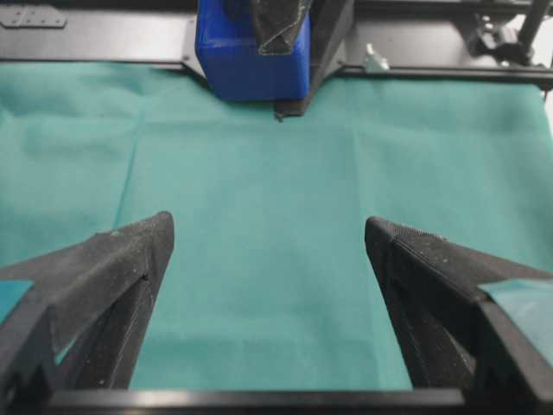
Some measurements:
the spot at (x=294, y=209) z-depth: 21.7 inches
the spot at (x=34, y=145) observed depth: 23.5 inches
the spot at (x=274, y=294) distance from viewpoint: 19.3 inches
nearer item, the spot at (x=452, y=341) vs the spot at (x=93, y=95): The spot at (x=452, y=341)
